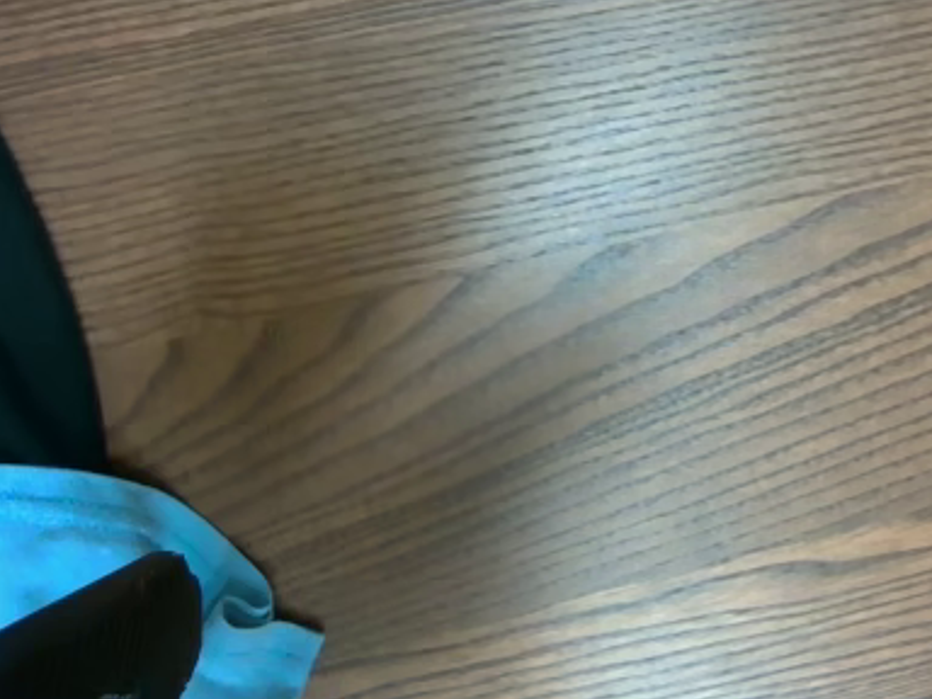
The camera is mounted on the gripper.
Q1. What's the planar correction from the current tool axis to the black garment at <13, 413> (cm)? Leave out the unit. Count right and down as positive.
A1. (-16.7, 5.4)

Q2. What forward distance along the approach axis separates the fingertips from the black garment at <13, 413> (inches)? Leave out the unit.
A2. 4.9

